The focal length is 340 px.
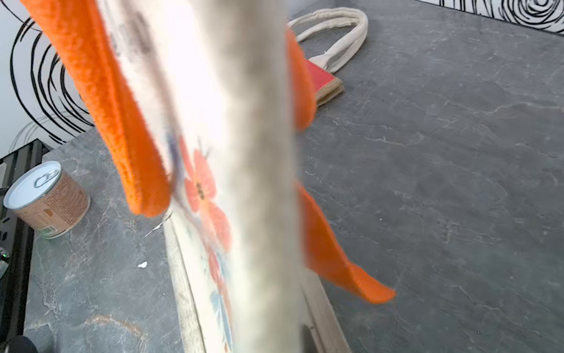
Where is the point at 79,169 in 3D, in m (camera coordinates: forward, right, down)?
(0.544, -0.330, -0.013)

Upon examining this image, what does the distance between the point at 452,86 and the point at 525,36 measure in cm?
13.0

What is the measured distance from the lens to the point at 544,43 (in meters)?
0.42

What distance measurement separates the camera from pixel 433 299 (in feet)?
0.89

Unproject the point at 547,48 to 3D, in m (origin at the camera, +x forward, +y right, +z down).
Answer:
(0.411, 0.330, -0.149)

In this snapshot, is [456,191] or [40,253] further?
[40,253]

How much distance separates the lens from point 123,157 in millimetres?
112

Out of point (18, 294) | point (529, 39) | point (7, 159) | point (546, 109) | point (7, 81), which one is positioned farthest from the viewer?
point (7, 159)

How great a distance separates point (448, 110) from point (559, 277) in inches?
7.82

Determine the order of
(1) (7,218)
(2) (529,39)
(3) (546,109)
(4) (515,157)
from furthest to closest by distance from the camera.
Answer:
(1) (7,218) > (2) (529,39) > (3) (546,109) > (4) (515,157)

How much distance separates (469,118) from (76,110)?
686mm

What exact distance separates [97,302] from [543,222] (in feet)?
1.40

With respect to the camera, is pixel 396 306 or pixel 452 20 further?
pixel 452 20

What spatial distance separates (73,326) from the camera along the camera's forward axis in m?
0.35

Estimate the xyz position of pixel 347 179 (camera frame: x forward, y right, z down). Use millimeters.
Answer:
(372, 71, 1)

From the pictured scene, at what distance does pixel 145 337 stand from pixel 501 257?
315mm

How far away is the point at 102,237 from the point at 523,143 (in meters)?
0.48

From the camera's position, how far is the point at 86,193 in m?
0.48

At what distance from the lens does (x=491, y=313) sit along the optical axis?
254 millimetres

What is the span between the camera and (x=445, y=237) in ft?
0.98

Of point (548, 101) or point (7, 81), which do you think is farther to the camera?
point (7, 81)

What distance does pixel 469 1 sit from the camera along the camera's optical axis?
0.54 metres

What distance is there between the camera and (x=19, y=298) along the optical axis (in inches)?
15.70
